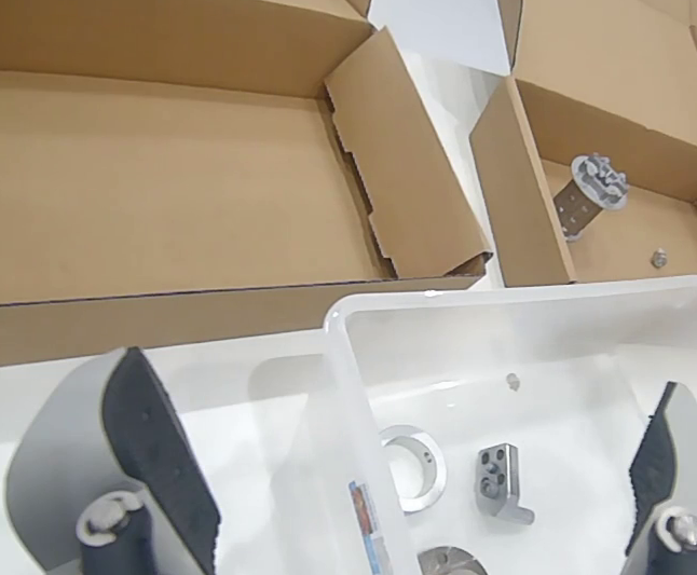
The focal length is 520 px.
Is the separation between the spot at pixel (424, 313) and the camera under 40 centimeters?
yes
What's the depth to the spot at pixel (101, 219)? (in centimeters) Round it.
It's 32 centimeters away.
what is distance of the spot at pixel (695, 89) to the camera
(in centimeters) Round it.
56 centimeters, roughly.
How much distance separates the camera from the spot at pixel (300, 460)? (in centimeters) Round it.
Somewhere near 28 centimeters.
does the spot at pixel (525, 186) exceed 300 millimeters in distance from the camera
yes
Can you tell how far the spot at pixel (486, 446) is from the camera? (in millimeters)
Looks like 322 millimeters.
